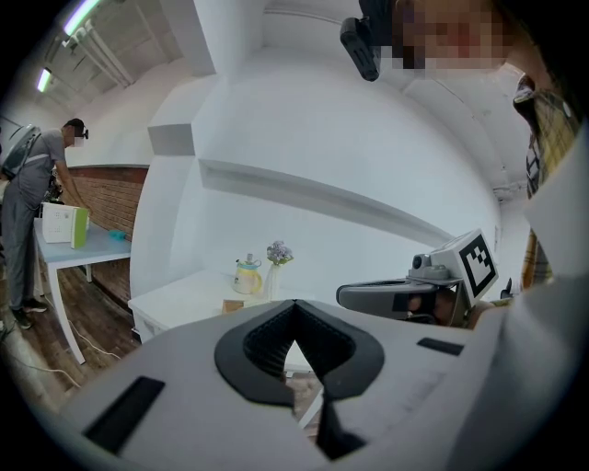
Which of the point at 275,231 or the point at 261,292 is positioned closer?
the point at 261,292

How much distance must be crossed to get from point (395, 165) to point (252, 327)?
4.150ft

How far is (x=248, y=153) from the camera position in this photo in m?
0.748

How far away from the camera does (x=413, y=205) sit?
876 millimetres

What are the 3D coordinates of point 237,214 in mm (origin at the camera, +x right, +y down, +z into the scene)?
(-383, -128, 892)

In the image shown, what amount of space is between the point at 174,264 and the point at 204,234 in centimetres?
28.3

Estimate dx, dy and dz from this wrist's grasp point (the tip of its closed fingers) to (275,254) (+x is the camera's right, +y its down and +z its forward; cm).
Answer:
(-9.1, 3.7, 48.5)

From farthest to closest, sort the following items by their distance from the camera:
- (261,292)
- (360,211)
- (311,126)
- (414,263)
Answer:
(360,211)
(311,126)
(261,292)
(414,263)

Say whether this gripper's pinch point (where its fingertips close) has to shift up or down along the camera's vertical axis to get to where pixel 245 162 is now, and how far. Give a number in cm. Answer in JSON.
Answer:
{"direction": "up", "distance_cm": 47.8}

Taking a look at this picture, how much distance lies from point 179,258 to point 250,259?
504mm

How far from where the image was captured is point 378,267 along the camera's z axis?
1001mm

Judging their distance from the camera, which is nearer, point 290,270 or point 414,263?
point 414,263

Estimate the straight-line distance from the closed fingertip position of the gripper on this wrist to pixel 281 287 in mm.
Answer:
866

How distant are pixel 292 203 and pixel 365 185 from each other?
1.666ft

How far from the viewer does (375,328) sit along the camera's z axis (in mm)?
58

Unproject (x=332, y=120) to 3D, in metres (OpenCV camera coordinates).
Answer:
(0.273, -0.820, 0.817)

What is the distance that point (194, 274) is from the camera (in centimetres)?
70.6

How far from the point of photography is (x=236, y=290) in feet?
2.232

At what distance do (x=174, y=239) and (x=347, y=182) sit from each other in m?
1.114

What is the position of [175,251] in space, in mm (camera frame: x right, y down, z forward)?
(-733, 111, 695)

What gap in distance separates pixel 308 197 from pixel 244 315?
931 mm

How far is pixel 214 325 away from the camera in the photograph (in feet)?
0.206

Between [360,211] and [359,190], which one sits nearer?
[359,190]

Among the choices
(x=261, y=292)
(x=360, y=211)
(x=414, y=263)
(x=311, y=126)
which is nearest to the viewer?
(x=414, y=263)

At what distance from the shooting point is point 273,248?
2.020 ft

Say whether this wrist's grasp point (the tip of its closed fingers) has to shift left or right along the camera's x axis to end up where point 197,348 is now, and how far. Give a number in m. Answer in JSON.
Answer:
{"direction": "left", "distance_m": 0.050}

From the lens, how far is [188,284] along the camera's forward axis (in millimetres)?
567
